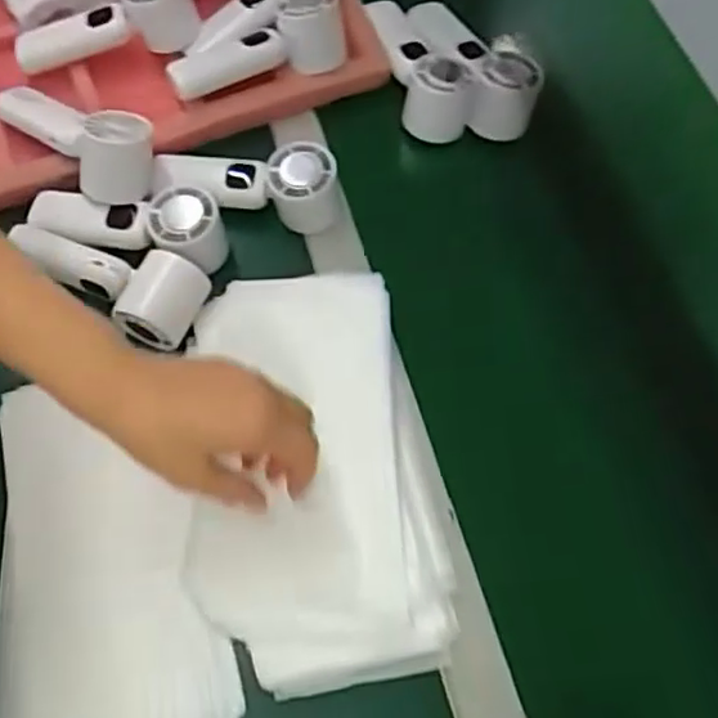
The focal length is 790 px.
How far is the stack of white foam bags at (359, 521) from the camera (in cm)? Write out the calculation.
Edges: (256, 281), (344, 689)
Physical size ≈ 28.7 cm
Size in the image = √((344 − 256)² + (689 − 281)²) = 417 px
Distance = focal length × physical size ÷ size in the image = 790 × 28.7 ÷ 417 = 54.4 cm
